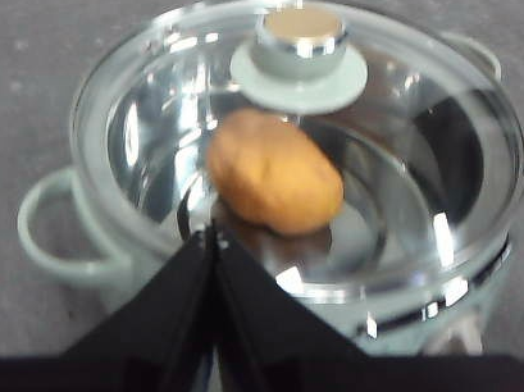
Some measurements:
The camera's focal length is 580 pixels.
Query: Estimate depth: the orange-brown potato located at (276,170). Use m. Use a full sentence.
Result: The depth of the orange-brown potato located at (276,170) is 0.308 m.
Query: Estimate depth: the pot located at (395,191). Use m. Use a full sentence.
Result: The depth of the pot located at (395,191) is 0.395 m.
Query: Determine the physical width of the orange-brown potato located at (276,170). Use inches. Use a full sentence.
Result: To fit around the orange-brown potato located at (276,170), the fingers should spread 3.3 in.
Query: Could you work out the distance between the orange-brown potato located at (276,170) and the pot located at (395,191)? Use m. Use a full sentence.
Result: The orange-brown potato located at (276,170) and the pot located at (395,191) are 0.127 m apart.
